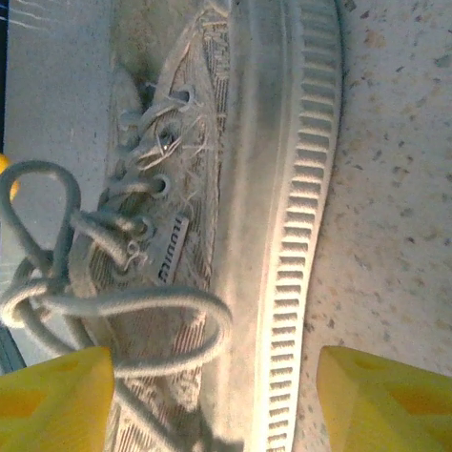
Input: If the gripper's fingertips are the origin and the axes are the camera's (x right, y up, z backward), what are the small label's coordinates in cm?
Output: [-1.4, 2.8, -2.6]
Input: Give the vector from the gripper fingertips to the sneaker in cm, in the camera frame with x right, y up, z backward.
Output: [-0.9, 1.9, -2.2]
